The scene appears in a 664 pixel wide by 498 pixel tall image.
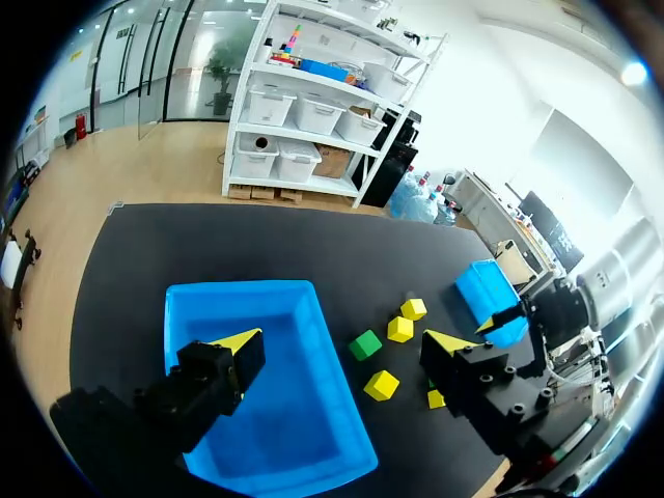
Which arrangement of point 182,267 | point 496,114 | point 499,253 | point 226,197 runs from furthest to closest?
point 496,114 > point 499,253 > point 226,197 > point 182,267

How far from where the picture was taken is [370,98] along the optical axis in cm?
116.1

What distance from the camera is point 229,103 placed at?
203.4cm

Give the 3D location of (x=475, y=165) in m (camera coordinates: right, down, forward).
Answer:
(2.013, -1.329, 2.651)

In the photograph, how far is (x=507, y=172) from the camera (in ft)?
9.345

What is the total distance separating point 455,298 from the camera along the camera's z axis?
46.6 centimetres

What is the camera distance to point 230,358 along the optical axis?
2.94 inches

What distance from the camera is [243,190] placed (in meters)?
1.431

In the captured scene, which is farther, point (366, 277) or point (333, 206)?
point (333, 206)

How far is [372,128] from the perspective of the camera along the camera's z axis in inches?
53.41

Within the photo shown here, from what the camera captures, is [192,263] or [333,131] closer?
[192,263]

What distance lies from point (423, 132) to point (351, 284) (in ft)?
8.191

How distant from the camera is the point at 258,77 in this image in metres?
1.148

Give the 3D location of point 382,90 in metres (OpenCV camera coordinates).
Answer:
(0.269, -1.089, 1.146)

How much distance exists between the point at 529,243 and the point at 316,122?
2.234 meters

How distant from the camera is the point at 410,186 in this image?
182.5cm

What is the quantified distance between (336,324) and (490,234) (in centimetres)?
329.7

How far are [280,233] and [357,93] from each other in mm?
1261

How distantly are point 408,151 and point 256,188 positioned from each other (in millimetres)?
1252

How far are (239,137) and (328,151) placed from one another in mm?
679

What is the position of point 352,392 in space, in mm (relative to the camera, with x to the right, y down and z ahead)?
(13, 183, 246)

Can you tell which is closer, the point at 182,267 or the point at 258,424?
the point at 258,424

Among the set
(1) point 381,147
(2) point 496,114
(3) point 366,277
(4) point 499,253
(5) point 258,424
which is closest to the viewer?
(5) point 258,424
